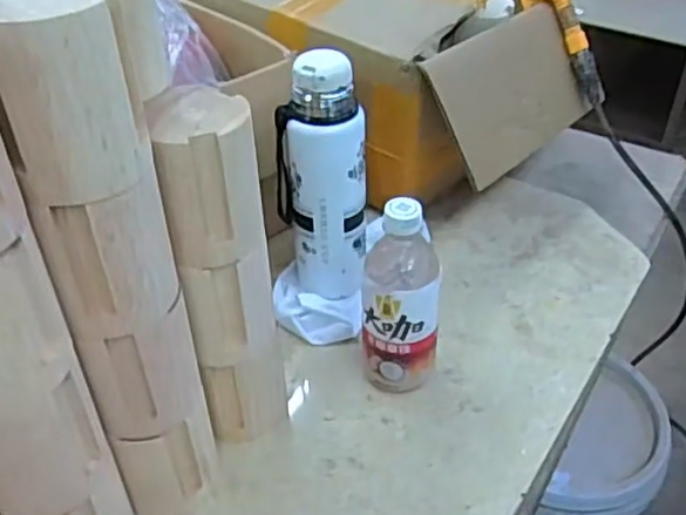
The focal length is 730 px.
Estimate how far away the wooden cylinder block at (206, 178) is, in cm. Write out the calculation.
Endpoints: (194, 86), (218, 268)
Actual size ≈ 12.4 cm
Size in pixels = √((218 - 194)² + (268 - 86)²) = 184 px
Distance = focal length · actual size / size in pixels = 730 · 12.4 / 184 = 49.2 cm
